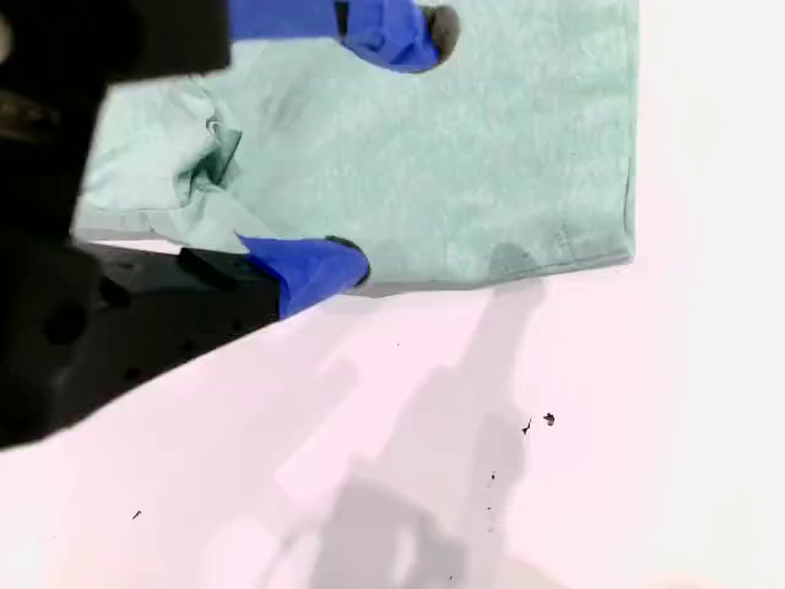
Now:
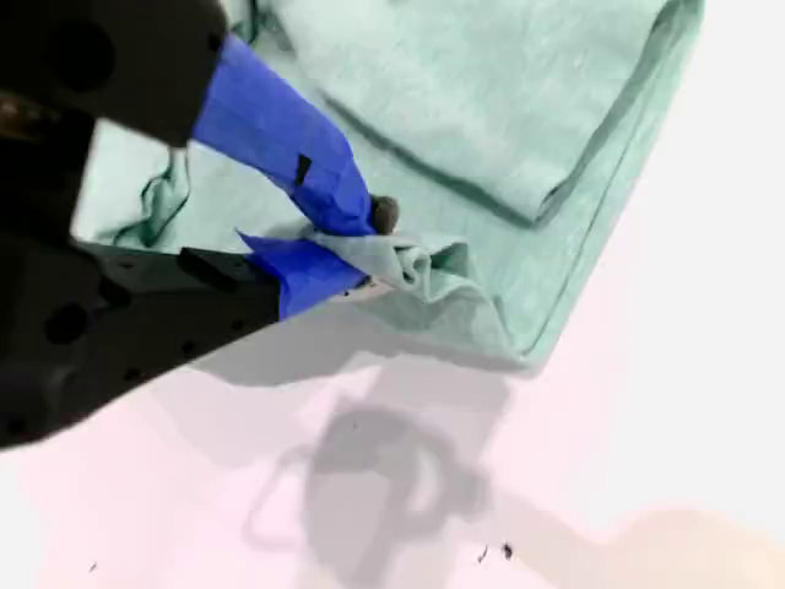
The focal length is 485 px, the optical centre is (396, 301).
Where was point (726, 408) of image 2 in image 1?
[725, 281]
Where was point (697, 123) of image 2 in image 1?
[682, 69]
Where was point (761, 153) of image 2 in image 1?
[734, 85]
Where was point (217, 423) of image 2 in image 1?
[252, 383]
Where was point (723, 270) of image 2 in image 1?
[712, 175]
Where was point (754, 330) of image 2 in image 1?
[742, 217]
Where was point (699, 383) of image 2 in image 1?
[701, 265]
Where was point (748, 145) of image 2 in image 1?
[724, 80]
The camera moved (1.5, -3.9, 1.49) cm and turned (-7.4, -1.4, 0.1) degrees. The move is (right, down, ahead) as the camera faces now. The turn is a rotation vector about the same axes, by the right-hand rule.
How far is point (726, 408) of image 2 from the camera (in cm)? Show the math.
In image 1: (725, 281)
Lens distortion: small
With the camera's turn undone = (725, 281) rotated by (7.4, 1.4, -0.1) degrees = (747, 216)
Shift in y = 216 − 408 = -192 px
Pixels from centre = 216 − 301 = -85 px
Depth = (focal length × move down − pixels from centre × move ahead) / shift = (485 × (-3.9) − (-85) × 1.49) / (-192) = (-1891.5 − (-126.65)) / (-192) = -1764.85 / (-192) = 9.2 cm
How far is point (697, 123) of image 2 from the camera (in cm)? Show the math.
In image 1: (682, 69)
Lens distortion: small
With the camera's turn undone = (682, 69) rotated by (7.4, 1.4, -0.1) degrees = (720, -19)
Shift in y = -19 − 123 = -142 px
Pixels from centre = -19 − 301 = -320 px
Depth = (focal length × move down − pixels from centre × move ahead) / shift = (485 × (-3.9) − (-320) × 1.49) / (-142) = (-1891.5 − (-476.8)) / (-142) = -1414.7 / (-142) = 10.0 cm
